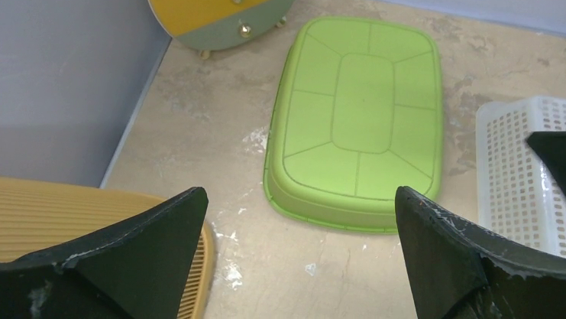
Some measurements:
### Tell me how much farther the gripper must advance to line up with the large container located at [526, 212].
140 mm

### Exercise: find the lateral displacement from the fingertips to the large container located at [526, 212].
right 290 mm

